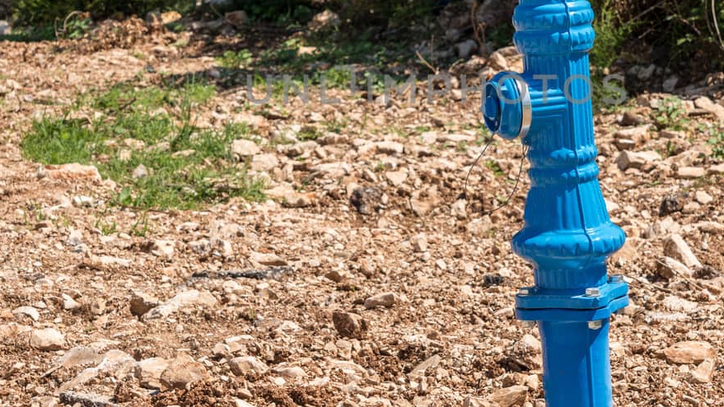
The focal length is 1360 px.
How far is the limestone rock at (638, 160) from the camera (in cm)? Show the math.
Opposite edges: (615, 159), (661, 159)
True size ≈ 22.9 cm
Apparent size = 661 - 615 = 46 px
Distance from the camera = focal length * true size / apparent size = 1360 * 22.9 / 46 = 677.0 cm
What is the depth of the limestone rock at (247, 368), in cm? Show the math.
Opposite edges: (228, 364), (267, 365)
True size ≈ 12.3 cm
Apparent size = sqrt((267 - 228)^2 + (365 - 364)^2) = 39 px
Distance from the camera = focal length * true size / apparent size = 1360 * 12.3 / 39 = 428.9 cm
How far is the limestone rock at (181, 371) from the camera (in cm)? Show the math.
Opposite edges: (160, 376), (209, 376)
True size ≈ 15.2 cm
Apparent size = 209 - 160 = 49 px
Distance from the camera = focal length * true size / apparent size = 1360 * 15.2 / 49 = 421.9 cm
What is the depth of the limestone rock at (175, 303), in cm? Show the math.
Opposite edges: (142, 319), (218, 301)
True size ≈ 28.6 cm
Apparent size = sqrt((218 - 142)^2 + (319 - 301)^2) = 78 px
Distance from the camera = focal length * true size / apparent size = 1360 * 28.6 / 78 = 498.7 cm
